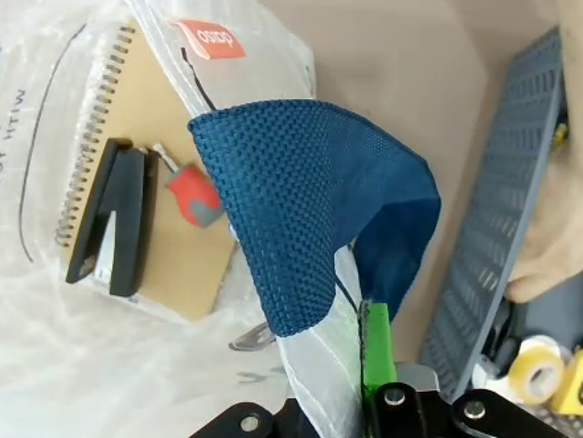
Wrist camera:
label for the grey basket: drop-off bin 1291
[request] What distance is point [299, 233] from the camera at, in inches?
[reply] 3.9 inches
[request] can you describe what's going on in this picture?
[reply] a gripper with green on its jaws is at the bottom, right by a piece of blue woven fabric. to the left, a spiral notebook, a black stapler and a red and grey screwdriver sit on crinkly plastic. on the right there's a grey plastic basket with a few things in it, including a roll of tape.
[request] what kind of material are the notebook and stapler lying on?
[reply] crinkled clear plastic
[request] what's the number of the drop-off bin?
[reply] the drop-off bin is number 1291.
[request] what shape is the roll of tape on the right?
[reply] it's round, like a ring with a hole in the middle.
